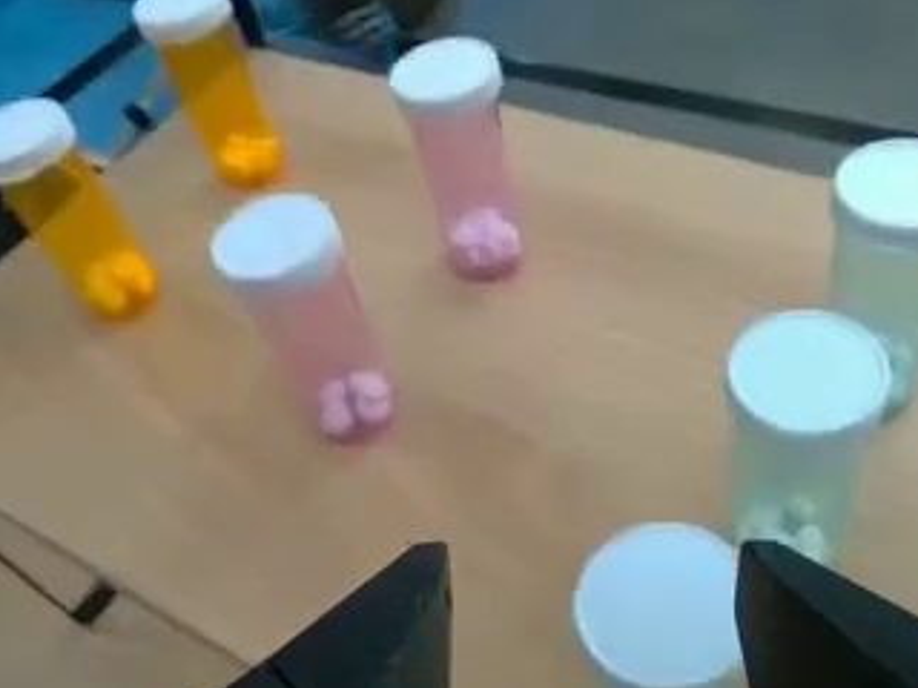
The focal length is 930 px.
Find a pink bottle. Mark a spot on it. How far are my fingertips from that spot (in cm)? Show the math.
Where the fingertips would meet: at (612, 578), depth ~ 10.9 cm
Pink bottle: at (276, 247), depth ~ 19.1 cm
Ahead = object depth - fingertip depth = 19.1 - 10.9 = 8.2 cm
Right of the fingertips ~ -6.1 cm
Down from the fingertips ~ -5.4 cm
Straight-line distance = sqrt(ahead**2 + right**2 + down**2) = sqrt(8.2**2 + (-6.1)**2 + (-5.4)**2) = 11.6 cm
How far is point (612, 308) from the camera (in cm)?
25.0
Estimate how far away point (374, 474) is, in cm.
22.8
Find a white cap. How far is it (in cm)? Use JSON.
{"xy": [658, 580], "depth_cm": 13.3}
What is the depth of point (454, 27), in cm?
218.2
